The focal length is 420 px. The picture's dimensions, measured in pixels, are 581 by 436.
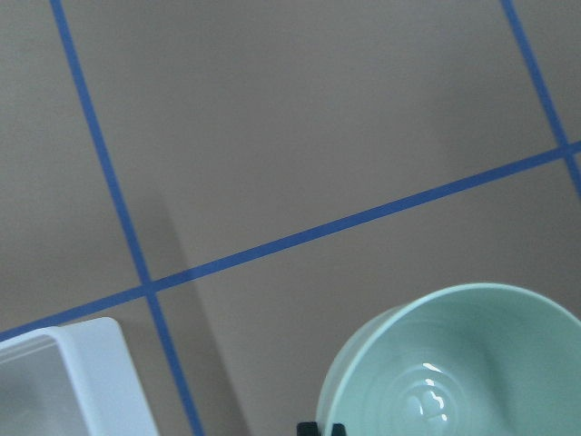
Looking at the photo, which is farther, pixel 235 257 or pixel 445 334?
pixel 235 257

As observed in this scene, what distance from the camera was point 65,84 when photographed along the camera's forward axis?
384 millimetres

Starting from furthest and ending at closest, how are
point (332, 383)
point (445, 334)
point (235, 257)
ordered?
point (235, 257)
point (445, 334)
point (332, 383)

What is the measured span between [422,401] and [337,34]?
0.313m

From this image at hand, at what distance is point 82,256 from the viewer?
1.236ft

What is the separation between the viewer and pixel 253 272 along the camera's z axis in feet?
1.232

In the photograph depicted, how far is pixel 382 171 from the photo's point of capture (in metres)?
0.379

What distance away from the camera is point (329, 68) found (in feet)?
1.255

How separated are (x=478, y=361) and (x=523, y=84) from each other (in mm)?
284

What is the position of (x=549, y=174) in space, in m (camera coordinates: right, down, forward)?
(0.232, -0.041, 0.378)

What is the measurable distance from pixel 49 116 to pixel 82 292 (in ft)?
0.533

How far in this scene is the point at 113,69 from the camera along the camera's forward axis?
384mm

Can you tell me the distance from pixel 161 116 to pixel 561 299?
39.4cm

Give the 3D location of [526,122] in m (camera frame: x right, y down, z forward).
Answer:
(0.212, -0.089, 0.380)

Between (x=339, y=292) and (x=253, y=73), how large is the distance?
0.213m

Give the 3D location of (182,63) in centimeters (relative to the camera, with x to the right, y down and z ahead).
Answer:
(-9.9, -14.3, 38.4)

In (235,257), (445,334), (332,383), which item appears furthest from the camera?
(235,257)

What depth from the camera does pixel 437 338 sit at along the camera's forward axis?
21.2 centimetres

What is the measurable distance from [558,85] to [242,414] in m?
0.408

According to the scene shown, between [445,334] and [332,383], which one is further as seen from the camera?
[445,334]

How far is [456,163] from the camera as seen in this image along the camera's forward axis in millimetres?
379

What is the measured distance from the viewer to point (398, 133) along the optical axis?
380 millimetres

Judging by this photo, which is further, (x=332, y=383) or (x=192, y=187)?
(x=192, y=187)
